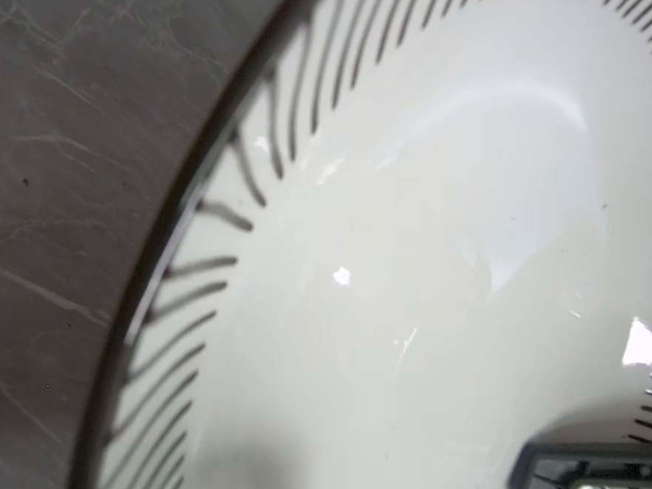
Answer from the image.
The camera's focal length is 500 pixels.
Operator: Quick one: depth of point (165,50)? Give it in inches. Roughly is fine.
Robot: 8 inches
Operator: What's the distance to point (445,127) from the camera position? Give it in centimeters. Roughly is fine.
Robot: 10 centimeters
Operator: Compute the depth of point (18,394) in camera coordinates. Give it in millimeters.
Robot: 142 millimeters
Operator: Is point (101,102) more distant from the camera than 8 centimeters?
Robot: yep
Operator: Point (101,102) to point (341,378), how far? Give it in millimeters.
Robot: 135 millimeters
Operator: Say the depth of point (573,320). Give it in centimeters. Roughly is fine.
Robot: 16 centimeters
